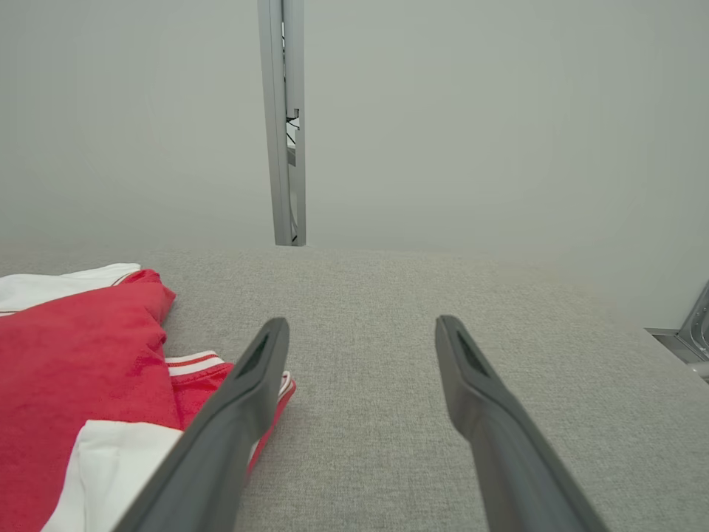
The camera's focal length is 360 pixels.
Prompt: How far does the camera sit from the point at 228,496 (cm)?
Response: approximately 6.5 centimetres

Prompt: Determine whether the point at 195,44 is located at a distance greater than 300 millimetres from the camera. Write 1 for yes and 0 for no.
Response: 1

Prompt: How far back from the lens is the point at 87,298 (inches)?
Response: approximately 9.5 inches

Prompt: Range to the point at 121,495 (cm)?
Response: approximately 14.9 centimetres

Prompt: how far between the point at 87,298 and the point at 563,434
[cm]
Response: approximately 32.2 centimetres

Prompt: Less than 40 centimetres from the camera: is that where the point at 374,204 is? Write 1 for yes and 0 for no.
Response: 0

